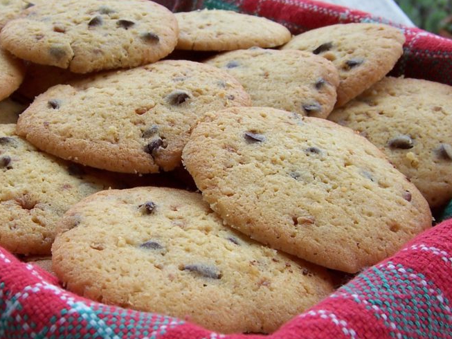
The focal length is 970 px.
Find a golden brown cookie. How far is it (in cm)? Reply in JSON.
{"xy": [179, 262], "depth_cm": 26.8}
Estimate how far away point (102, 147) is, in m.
0.30
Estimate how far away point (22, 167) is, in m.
0.31
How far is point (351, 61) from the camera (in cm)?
34.4
